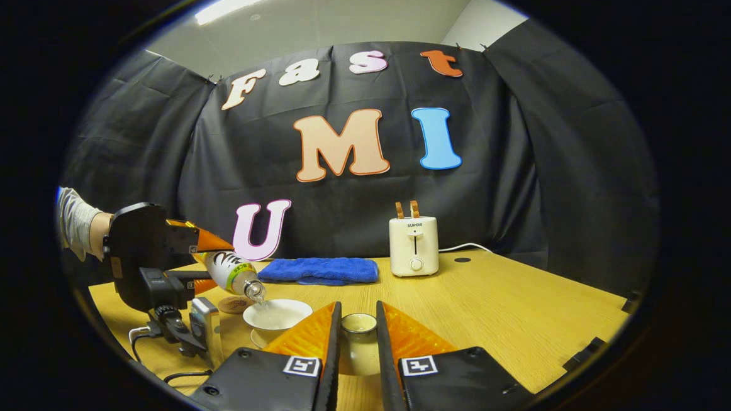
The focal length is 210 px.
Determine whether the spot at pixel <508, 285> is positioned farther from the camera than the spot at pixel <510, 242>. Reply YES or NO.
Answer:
NO
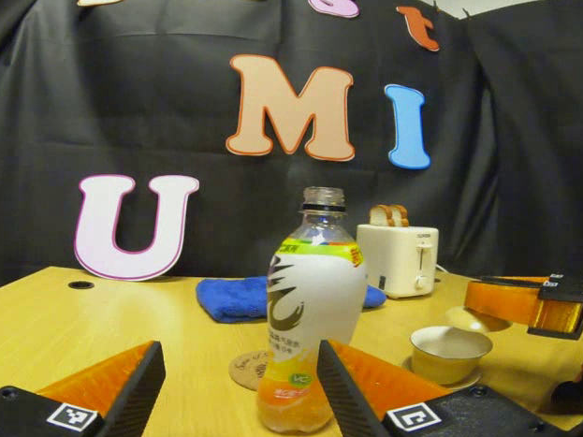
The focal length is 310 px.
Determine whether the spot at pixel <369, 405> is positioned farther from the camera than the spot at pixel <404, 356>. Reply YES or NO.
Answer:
NO
